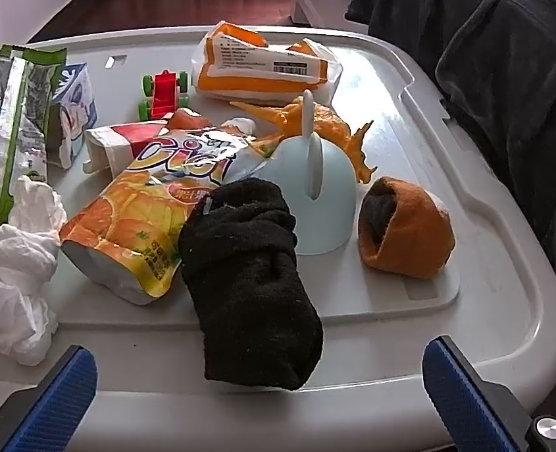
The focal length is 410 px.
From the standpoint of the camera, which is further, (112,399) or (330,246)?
(330,246)

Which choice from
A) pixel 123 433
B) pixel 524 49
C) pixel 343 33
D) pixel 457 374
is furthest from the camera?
pixel 343 33

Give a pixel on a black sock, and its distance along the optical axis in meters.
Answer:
[249, 289], 0.150 meters

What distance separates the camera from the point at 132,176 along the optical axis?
0.658ft

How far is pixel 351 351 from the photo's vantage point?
19.1 centimetres

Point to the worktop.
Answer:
(505, 358)

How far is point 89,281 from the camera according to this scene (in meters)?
0.20

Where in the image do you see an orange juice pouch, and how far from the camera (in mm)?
(151, 220), 185 mm

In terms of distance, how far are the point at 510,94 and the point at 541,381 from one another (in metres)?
0.24

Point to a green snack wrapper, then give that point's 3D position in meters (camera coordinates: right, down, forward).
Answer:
(2,144), at (-0.149, -0.046, 0.181)

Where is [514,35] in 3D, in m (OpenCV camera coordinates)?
(0.205, -0.164, 0.278)

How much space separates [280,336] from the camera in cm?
14.5

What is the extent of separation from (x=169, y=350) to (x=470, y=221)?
211 millimetres

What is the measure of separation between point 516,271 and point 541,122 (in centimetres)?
12.4

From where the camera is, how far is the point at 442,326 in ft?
0.66

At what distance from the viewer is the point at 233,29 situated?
32.8 cm

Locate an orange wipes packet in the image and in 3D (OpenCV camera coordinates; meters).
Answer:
(262, 65), at (-0.012, -0.134, 0.320)

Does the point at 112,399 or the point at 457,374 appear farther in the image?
the point at 112,399

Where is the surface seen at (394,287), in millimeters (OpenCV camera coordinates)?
(64, 33, 214)

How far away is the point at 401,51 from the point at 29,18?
130.1 centimetres

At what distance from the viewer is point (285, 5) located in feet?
5.47

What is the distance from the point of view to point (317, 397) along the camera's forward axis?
0.17 m

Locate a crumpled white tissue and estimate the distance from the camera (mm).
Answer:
(22, 269), 159 mm
